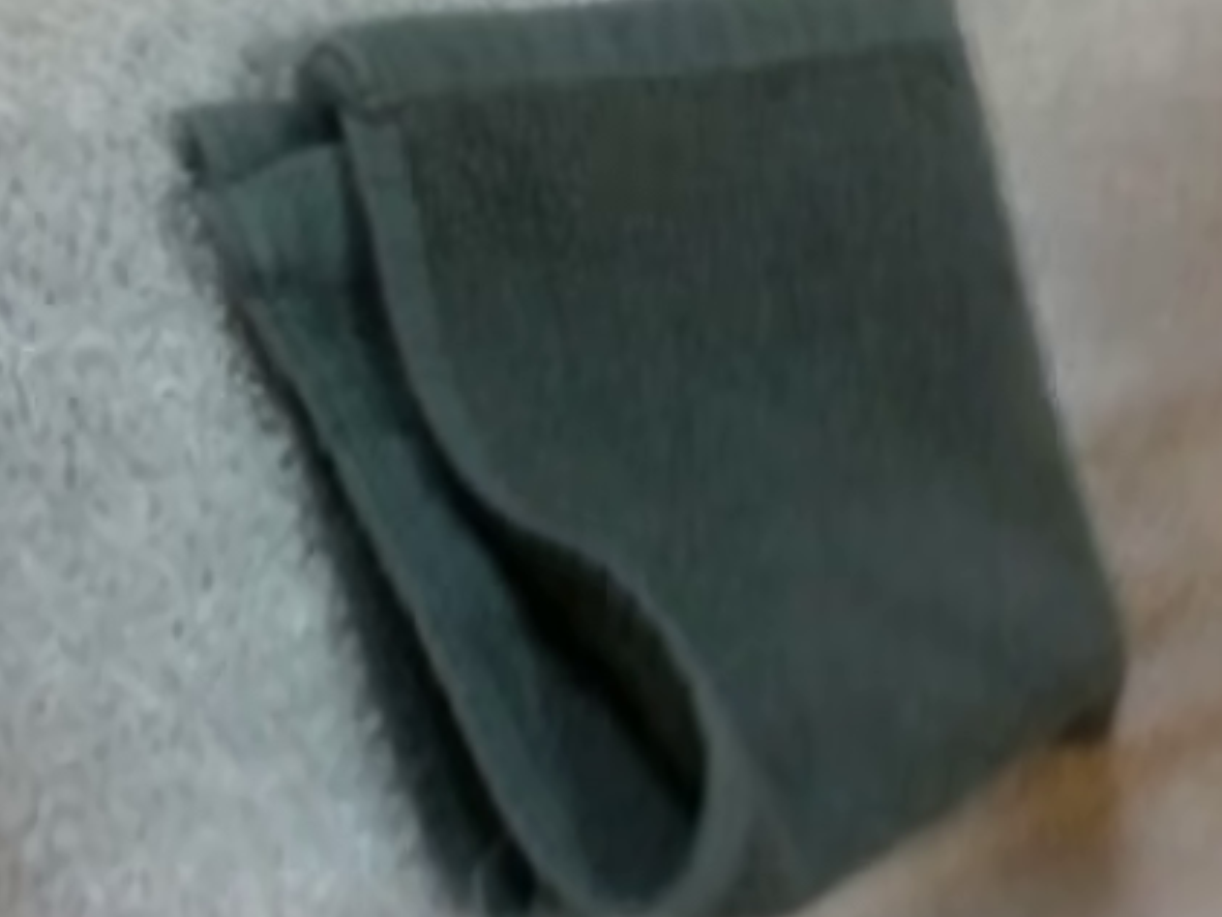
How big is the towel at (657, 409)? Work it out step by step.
True span ≈ 14.8 cm
Opposite edges: (551, 9), (790, 907)
Apparent span = √((790 − 551)² + (907 − 9)²) = 929 px
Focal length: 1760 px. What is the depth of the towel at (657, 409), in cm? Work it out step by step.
Distance from the camera = focal length × true span / apparent span = 1760 × 14.8 / 929 = 28.0 cm
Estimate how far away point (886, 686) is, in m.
0.301
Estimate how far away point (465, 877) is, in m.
0.262
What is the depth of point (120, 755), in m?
0.229
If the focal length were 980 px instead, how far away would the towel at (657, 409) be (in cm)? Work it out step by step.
Distance from the camera = focal length × true span / apparent span = 980 × 14.8 / 929 = 15.6 cm
